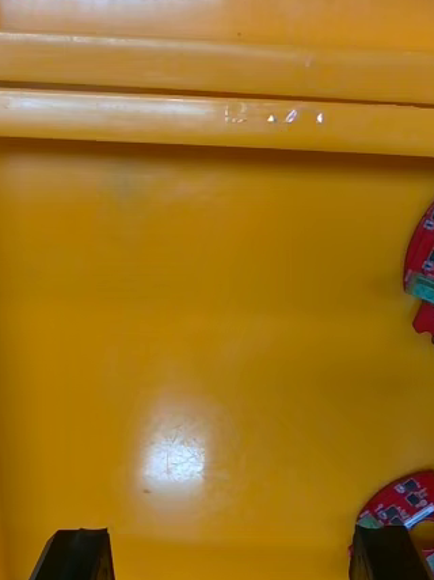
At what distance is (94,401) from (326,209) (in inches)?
6.04

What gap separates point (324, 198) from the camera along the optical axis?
24.1 cm

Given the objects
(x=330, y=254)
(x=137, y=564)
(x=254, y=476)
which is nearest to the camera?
(x=330, y=254)

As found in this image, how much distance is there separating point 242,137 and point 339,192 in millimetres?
82

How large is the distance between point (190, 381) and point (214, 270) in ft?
0.198

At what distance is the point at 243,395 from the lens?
275 mm

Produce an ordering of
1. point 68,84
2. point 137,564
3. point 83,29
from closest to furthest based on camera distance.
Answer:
point 68,84 → point 83,29 → point 137,564

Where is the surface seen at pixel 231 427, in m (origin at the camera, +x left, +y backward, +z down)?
(-0.008, -0.282, 0.073)

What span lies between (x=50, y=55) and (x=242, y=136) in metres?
0.065

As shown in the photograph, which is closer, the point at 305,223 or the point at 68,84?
the point at 68,84

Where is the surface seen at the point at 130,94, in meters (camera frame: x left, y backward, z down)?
(0.027, -0.171, -0.062)

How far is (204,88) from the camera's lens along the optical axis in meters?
0.168

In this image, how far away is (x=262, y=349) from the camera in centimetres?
26.7

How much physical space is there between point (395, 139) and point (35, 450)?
242 mm

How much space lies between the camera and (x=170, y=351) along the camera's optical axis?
10.61 inches

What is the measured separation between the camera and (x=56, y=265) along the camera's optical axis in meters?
0.258

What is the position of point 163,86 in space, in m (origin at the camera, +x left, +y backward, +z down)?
(0.017, -0.169, -0.064)

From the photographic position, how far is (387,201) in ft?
0.785

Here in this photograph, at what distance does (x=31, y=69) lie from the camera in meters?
0.169

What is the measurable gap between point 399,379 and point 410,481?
63 millimetres

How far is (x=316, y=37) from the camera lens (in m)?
0.219

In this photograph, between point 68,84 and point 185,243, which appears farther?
point 185,243

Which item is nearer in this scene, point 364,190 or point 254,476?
point 364,190
